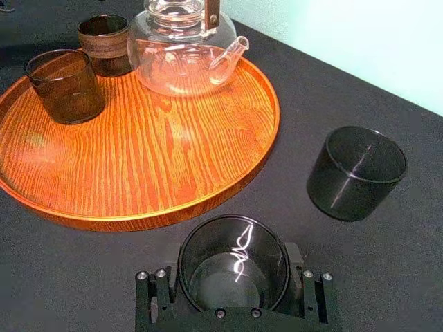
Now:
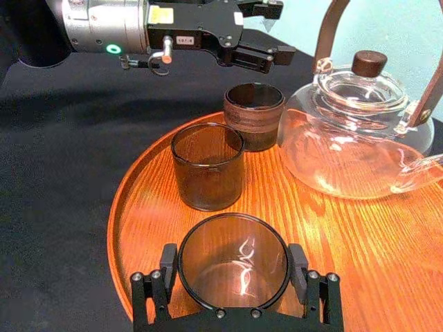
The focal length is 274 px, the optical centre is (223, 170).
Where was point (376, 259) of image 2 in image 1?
[202, 130]
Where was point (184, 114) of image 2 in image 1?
hidden
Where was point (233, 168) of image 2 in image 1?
[85, 82]
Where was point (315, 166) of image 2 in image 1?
[156, 74]
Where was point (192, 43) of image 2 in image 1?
out of view
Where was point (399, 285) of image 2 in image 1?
[215, 141]
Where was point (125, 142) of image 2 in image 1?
out of view
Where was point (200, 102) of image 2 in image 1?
[66, 43]
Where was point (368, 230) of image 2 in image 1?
[200, 114]
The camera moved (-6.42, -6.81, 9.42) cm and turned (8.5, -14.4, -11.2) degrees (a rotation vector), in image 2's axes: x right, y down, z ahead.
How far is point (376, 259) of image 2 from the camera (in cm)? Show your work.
Same point in image 1: (202, 130)
Lens distortion: small
Corrected for the turn = (202, 130) rotated by (-8.5, 14.4, 11.2) degrees = (275, 174)
Disparity in x = 275 - 376 = -101 px
Pixels from centre = 275 - 223 = 52 px
Depth = (focal length * move right - pixels from centre * move ahead) / disparity = (274 * (-6.42) - 52 * 9.42) / (-101) = (-1759.08 - 489.84) / (-101) = -2248.92 / (-101) = 22.3 cm
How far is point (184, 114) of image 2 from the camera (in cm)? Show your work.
Same point in image 1: hidden, so can't triangulate
Estimated depth: about 41.4 cm
